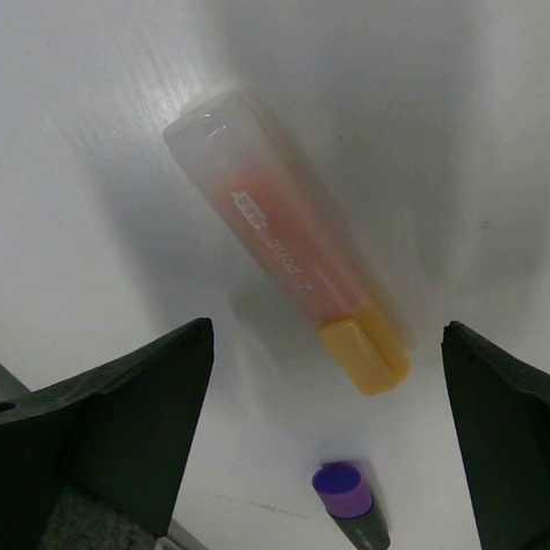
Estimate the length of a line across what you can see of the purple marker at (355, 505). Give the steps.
Actual size ≈ 2.5 cm
Edges: (334, 518), (373, 496)
Size in pixels = sqrt((373 - 334)^2 + (518 - 496)^2) = 45 px
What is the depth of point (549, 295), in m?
0.157
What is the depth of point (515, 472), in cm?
8.4
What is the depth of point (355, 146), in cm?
12.1
